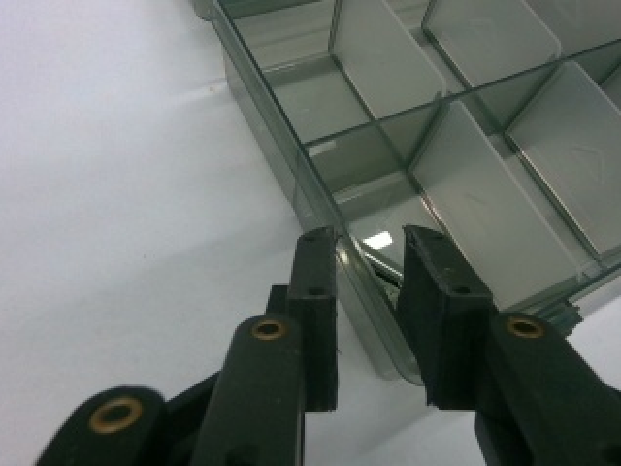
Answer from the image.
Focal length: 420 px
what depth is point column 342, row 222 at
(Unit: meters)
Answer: Close to 0.090 m.
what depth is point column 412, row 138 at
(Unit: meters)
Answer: Close to 0.136 m.
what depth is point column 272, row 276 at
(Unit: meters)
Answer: Close to 0.140 m.
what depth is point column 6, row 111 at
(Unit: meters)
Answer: Close to 0.156 m.
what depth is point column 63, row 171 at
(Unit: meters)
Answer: Close to 0.149 m.
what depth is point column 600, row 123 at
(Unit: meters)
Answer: Close to 0.131 m.
